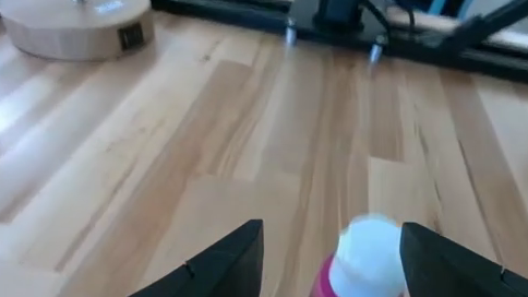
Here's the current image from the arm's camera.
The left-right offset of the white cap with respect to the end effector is 0.011 meters to the right.
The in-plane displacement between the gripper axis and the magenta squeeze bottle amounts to 0.009 meters to the right and 0.022 meters down.
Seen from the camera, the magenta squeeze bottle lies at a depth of 0.121 meters.
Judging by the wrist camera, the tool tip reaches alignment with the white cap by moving down.
